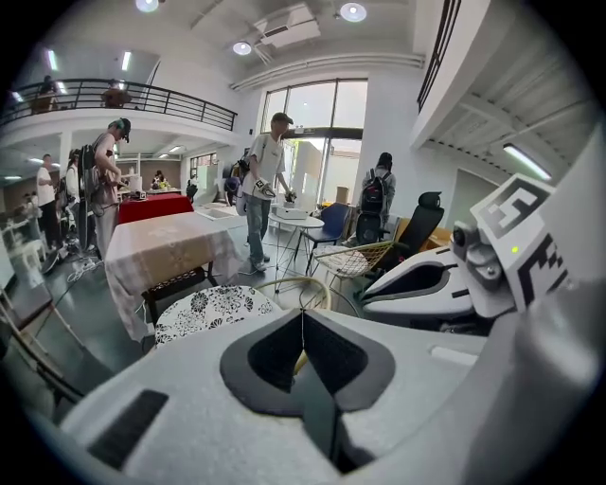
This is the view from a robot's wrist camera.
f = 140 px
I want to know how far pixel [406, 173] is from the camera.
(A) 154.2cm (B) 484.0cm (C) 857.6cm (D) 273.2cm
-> D
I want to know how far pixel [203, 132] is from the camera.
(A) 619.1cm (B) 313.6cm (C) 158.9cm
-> B
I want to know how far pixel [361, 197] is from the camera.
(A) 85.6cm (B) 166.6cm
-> B
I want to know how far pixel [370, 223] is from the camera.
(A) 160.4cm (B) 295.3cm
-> A
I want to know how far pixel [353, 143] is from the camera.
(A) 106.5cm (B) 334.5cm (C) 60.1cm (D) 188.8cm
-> B
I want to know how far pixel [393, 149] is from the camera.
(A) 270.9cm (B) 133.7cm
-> A
